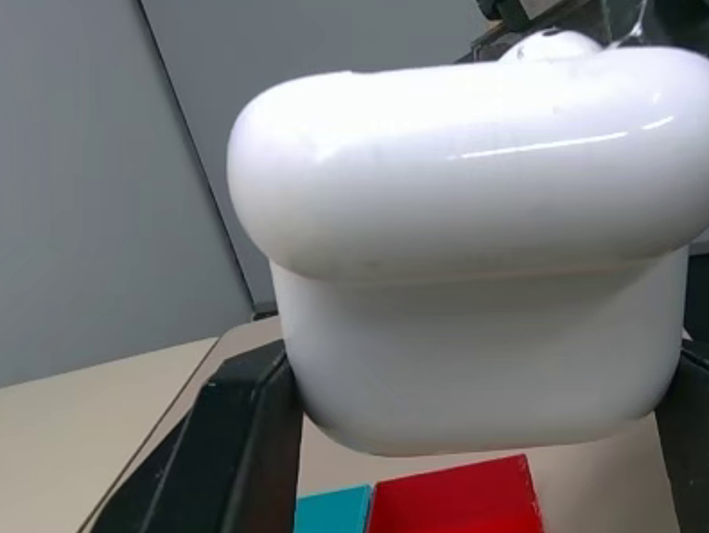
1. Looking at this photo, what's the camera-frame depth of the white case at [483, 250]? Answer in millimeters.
roughly 68 mm
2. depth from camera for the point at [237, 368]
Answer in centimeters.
roughly 8.6 cm
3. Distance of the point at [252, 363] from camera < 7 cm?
no
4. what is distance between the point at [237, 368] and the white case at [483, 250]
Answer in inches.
roughly 1.4 in
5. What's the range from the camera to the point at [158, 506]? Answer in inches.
roughly 2.5 in
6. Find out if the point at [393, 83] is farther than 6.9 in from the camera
no
